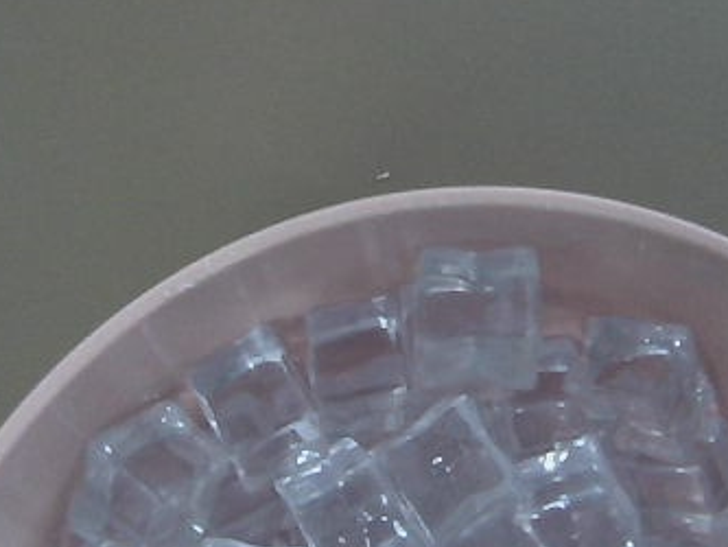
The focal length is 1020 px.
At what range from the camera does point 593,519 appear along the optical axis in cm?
21.4

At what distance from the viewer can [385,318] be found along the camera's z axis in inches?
8.31

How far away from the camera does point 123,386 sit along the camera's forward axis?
0.187 meters

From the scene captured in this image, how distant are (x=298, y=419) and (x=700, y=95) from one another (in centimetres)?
14.6

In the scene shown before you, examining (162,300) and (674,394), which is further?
(674,394)

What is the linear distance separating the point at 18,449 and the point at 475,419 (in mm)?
91

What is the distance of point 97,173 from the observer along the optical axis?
0.870 ft

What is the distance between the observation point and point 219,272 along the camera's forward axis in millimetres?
167

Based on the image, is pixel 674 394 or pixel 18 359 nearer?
pixel 674 394

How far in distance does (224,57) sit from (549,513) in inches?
5.62

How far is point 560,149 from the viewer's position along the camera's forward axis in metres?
0.272

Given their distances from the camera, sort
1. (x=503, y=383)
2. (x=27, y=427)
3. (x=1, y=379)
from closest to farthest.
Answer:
1. (x=27, y=427)
2. (x=503, y=383)
3. (x=1, y=379)

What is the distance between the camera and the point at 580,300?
208 millimetres

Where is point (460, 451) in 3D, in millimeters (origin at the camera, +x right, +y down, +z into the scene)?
(20, 36, 211)

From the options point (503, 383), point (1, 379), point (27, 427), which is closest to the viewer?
point (27, 427)

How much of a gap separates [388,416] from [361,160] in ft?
0.273

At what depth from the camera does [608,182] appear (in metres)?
0.271

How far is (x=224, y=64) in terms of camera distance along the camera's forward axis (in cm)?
27.0

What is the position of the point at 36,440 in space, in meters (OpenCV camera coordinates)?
(-0.054, 0.028, 0.170)

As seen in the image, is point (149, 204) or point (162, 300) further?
point (149, 204)

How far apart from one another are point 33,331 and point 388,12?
126 mm

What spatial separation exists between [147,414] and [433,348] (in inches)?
2.29

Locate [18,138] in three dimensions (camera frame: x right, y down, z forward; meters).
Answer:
(-0.091, -0.035, 0.265)
